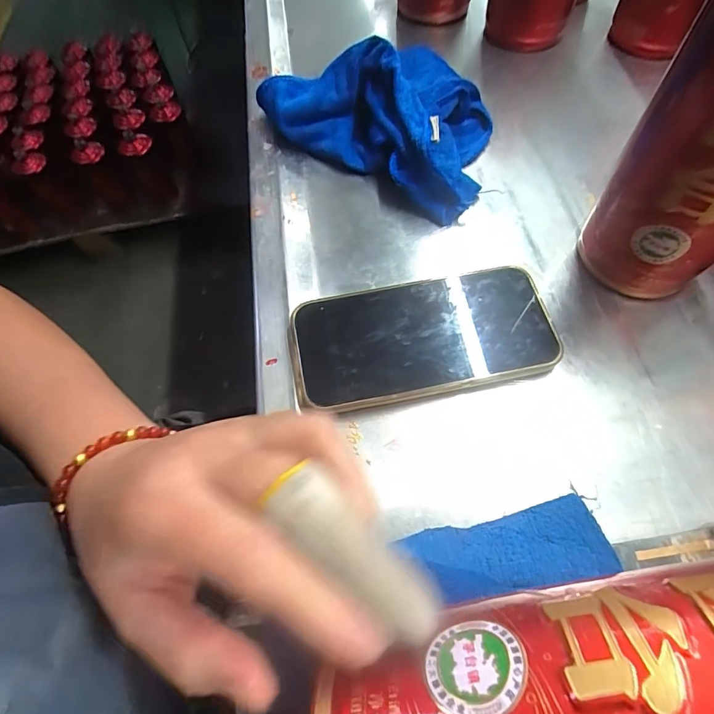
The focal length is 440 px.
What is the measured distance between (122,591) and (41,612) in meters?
0.031

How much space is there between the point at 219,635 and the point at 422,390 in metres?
0.158

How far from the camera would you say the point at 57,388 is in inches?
9.36

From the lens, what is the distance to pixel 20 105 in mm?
1010

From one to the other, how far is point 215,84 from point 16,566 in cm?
142.0

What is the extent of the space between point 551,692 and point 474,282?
22.2cm

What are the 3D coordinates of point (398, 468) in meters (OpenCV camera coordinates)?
(0.024, 0.064, 0.254)

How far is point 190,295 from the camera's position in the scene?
4.216ft

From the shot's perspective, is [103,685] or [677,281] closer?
[103,685]

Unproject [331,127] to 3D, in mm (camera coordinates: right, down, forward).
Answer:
(-20, -182, 348)

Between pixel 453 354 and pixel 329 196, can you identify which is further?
pixel 329 196

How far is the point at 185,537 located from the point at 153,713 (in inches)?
3.93

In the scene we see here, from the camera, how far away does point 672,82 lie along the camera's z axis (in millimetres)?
208

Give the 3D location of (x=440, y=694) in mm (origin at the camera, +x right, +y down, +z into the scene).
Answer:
(23, 92, 120)

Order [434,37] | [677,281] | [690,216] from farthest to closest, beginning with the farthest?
[434,37] > [677,281] > [690,216]

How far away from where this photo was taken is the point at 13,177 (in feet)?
3.418

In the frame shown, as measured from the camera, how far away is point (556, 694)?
4.36 inches

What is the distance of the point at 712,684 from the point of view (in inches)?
4.00

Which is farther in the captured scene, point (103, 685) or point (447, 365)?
point (447, 365)

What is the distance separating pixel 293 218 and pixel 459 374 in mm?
177

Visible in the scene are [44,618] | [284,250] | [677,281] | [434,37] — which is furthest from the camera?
[434,37]

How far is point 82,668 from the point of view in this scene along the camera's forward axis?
0.155m

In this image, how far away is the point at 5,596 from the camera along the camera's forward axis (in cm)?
15.0
